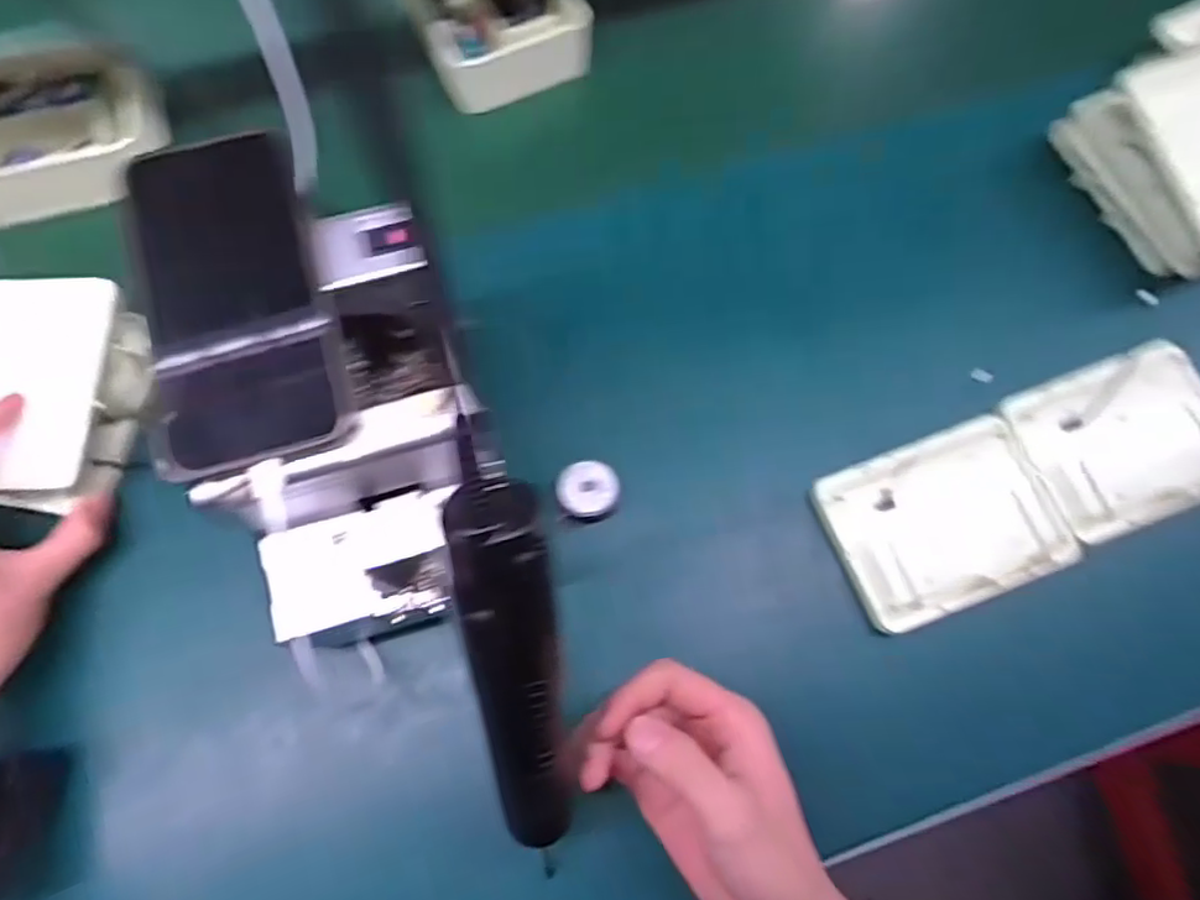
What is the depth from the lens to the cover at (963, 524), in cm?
44.9
